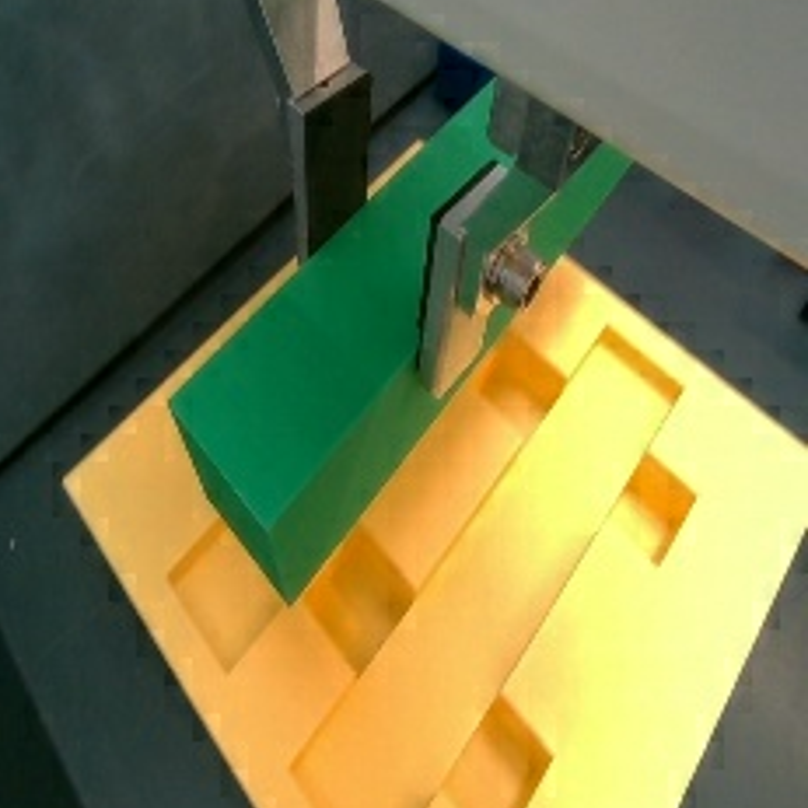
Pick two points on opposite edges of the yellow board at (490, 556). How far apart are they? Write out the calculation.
Real size ≈ 26.8 cm
Edge pixels: (106, 556), (792, 556)
Size in pixels = 792 - 106 = 686 px
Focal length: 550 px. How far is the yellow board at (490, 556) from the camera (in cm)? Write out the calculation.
Distance = focal length × real size / size in pixels = 550 × 26.8 / 686 = 21.5 cm
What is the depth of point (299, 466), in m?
0.120
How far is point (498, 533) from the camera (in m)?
0.227
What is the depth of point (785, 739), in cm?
23.2
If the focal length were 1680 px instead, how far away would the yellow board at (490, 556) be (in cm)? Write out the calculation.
Distance = focal length × real size / size in pixels = 1680 × 26.8 / 686 = 65.6 cm
